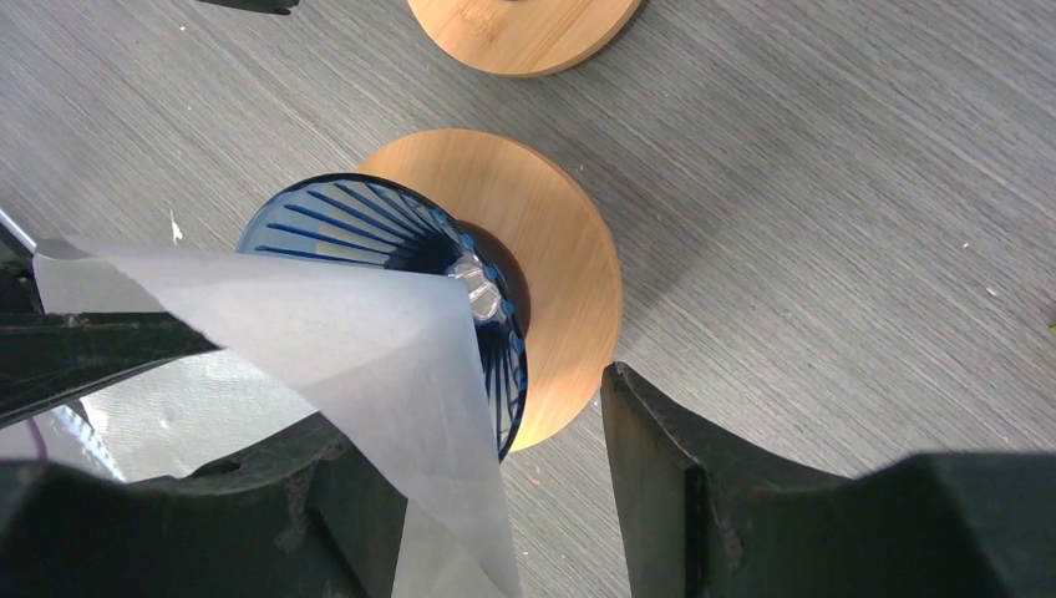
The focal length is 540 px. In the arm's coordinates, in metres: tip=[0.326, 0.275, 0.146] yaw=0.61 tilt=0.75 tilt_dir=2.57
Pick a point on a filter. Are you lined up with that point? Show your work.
Filter: pixel (363, 350)
Going straight down, the gripper lands at: (510, 371)
Offset right in the picture ≈ -0.008 m
Offset up in the picture ≈ 0.019 m
Picture right, in the arm's axes = (cos(yaw), sin(yaw)) = (cos(0.61), sin(0.61)) = (0.820, 0.573)
Picture up, in the arm's axes = (-sin(yaw), cos(yaw)) = (-0.573, 0.820)
Move = offset right × picture right + offset up × picture up = -0.008 × (0.820, 0.573) + 0.019 × (-0.573, 0.820) = (-0.017, 0.011) m
Target = tip + move = (0.326, 0.275) + (-0.017, 0.011) = (0.309, 0.286) m
Distance to move = √((-0.017)² + 0.011²) = 0.02025 m
Lined up (within 0.02 m)? 0.02025 ≥ 0.02, so no
